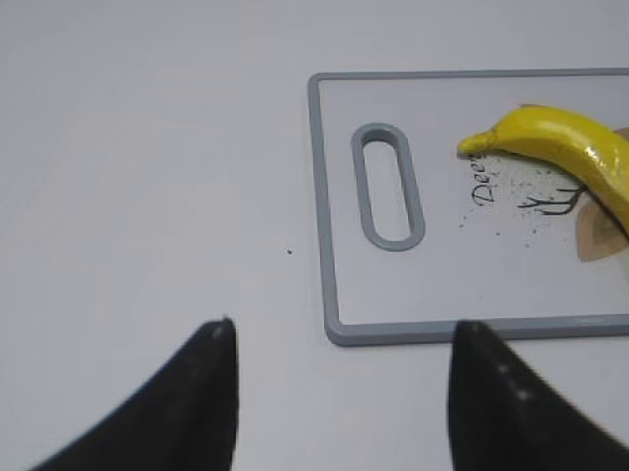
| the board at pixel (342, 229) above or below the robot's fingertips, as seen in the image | above |
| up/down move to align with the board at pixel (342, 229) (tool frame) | down: 0.10 m |
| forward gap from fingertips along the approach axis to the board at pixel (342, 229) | 0.28 m |
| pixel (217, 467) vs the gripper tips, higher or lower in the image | lower |
